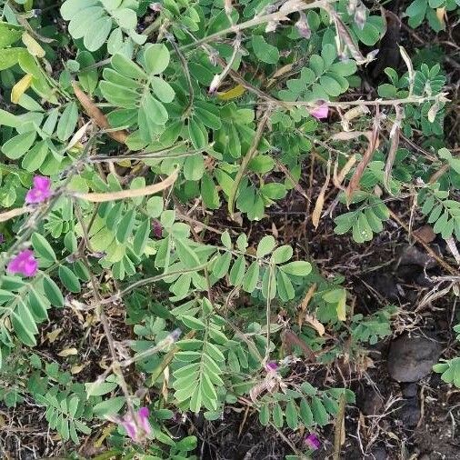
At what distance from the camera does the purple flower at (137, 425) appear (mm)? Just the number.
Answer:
367
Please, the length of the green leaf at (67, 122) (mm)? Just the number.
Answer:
16
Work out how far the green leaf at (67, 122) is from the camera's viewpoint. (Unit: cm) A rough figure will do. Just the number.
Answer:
43
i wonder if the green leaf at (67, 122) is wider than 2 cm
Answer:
No
